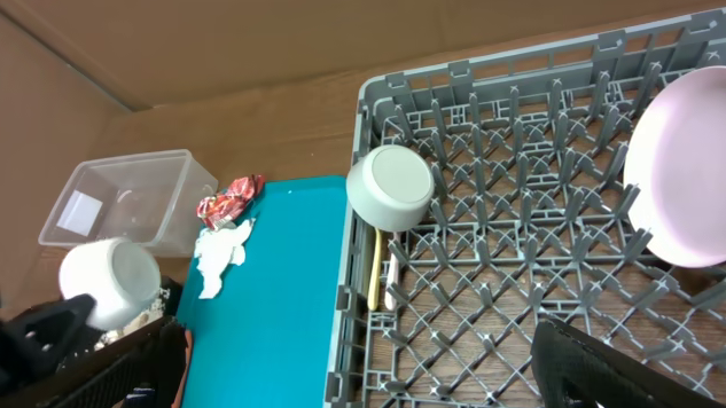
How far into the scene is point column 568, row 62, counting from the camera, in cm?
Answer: 51.9 cm.
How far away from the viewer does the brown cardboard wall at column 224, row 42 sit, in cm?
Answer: 70.2 cm.
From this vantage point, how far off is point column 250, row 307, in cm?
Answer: 57.9 cm.
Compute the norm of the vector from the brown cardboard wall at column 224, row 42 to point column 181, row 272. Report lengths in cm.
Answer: 43.6 cm.
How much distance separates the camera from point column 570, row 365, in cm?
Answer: 8.0 cm.
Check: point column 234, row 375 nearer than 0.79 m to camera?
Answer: Yes.
